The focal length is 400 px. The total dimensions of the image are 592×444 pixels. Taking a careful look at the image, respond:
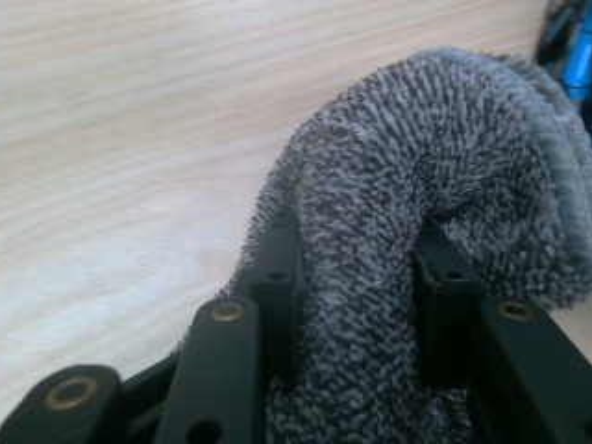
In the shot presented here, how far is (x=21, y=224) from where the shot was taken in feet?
0.372

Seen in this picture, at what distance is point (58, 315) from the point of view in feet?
0.356

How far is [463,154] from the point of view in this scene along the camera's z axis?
0.076m

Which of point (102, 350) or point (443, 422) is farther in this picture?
point (102, 350)

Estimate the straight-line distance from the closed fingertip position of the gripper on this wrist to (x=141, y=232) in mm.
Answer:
59

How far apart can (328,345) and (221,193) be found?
69mm

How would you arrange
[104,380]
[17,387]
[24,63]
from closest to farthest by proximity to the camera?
[104,380]
[17,387]
[24,63]

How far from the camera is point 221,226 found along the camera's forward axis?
4.77 inches

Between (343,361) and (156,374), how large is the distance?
31mm

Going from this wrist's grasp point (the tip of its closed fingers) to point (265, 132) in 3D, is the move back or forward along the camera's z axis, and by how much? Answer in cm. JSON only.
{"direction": "forward", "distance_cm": 1.8}

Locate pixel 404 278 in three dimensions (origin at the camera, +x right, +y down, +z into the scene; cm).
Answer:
(2.0, 1.0, 7.3)

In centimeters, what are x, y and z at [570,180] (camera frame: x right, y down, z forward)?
(5.4, -0.8, 7.6)

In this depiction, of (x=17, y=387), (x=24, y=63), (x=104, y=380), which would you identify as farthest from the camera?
(x=24, y=63)

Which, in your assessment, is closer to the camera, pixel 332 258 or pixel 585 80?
pixel 332 258

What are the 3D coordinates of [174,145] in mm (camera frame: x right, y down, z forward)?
(-37, -24, 126)

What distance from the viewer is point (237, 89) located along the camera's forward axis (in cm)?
13.4

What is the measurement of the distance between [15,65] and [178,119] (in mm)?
51

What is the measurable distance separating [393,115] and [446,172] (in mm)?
15

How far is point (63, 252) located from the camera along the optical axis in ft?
0.371

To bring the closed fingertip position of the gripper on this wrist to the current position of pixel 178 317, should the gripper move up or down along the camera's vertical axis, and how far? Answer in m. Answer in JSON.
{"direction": "down", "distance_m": 0.019}

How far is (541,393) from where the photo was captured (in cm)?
4.9

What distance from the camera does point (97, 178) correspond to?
0.393 feet

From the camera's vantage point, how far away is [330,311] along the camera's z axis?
6.9cm

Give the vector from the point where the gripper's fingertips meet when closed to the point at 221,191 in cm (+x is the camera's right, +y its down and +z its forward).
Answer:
(-3.7, -1.7, 1.1)

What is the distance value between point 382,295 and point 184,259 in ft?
0.219

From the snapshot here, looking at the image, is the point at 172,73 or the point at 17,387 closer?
the point at 17,387

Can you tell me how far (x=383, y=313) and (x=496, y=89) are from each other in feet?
0.160
